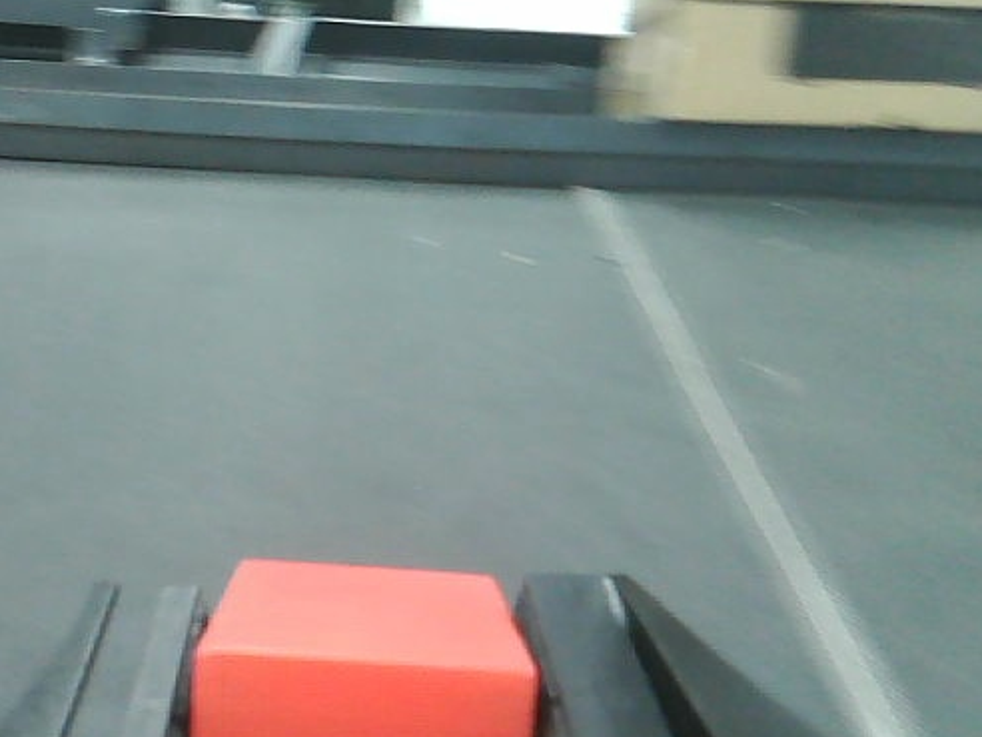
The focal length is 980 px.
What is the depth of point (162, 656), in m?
0.09
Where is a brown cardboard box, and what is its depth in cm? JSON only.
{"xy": [711, 60], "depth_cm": 102.4}
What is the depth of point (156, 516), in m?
0.58
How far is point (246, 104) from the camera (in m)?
1.08
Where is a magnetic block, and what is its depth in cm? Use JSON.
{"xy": [364, 710], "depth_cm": 9.4}
